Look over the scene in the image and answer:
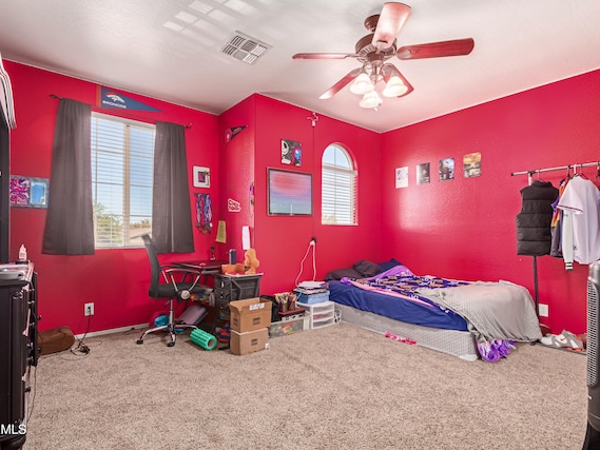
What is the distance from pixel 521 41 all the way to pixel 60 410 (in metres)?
4.32

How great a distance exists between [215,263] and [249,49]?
2192 millimetres

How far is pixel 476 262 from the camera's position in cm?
416

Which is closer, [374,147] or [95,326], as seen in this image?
[95,326]

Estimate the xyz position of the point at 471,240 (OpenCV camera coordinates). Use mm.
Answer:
(2145, 198, 4190)

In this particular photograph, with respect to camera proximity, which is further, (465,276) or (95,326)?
(465,276)

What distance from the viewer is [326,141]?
4556mm

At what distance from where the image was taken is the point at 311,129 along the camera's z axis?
437 cm

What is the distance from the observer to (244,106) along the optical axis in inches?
156

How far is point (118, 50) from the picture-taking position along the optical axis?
9.24ft

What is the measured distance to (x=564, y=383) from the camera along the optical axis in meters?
2.43

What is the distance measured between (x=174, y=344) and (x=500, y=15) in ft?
12.7

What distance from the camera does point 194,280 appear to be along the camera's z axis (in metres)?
3.51

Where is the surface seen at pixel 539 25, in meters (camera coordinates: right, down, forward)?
(1.83, -1.53, 2.59)

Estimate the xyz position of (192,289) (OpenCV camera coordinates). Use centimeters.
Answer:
(-111, 66, 333)

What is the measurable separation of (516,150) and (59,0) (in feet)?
14.7

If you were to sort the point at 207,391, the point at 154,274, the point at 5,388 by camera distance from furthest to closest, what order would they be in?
the point at 154,274 > the point at 207,391 > the point at 5,388

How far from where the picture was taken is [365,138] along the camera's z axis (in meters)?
5.08

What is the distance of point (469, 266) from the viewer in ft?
13.8

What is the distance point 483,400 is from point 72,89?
4472mm

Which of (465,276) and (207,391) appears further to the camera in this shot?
(465,276)

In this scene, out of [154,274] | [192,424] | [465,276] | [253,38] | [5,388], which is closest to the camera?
[5,388]

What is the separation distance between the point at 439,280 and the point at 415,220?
1.01 m
